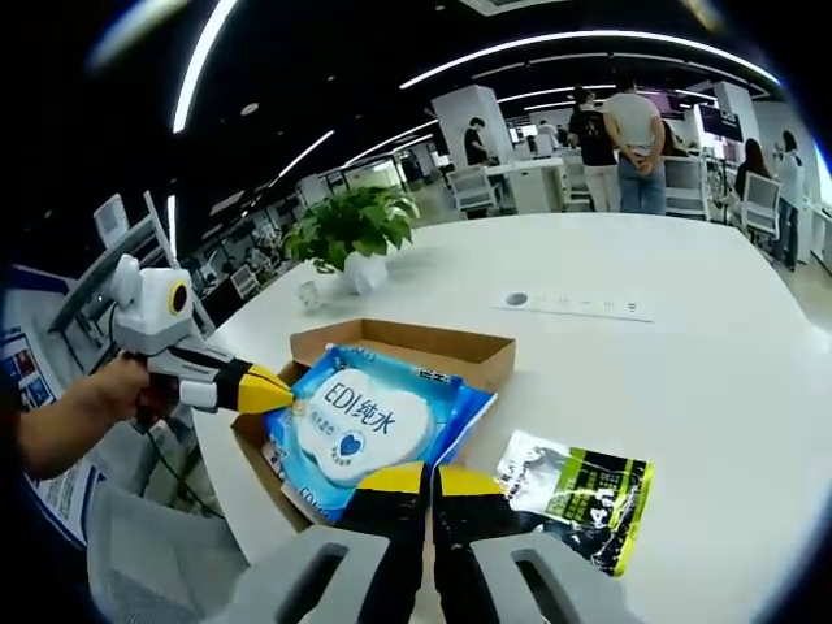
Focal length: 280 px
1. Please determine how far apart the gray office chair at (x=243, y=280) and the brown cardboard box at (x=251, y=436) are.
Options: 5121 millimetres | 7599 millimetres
5121 millimetres
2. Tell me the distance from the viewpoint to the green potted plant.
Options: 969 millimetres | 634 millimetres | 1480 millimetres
634 millimetres
